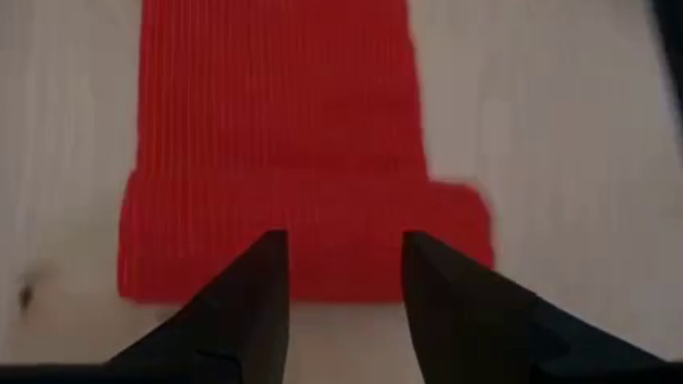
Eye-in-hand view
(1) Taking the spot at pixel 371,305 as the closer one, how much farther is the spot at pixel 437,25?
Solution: Around 2.9 centimeters
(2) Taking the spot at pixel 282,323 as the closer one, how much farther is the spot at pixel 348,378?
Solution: Around 7.1 centimeters
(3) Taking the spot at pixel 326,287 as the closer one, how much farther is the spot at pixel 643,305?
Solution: Around 2.8 centimeters
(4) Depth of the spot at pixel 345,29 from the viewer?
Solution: Around 18.8 centimeters
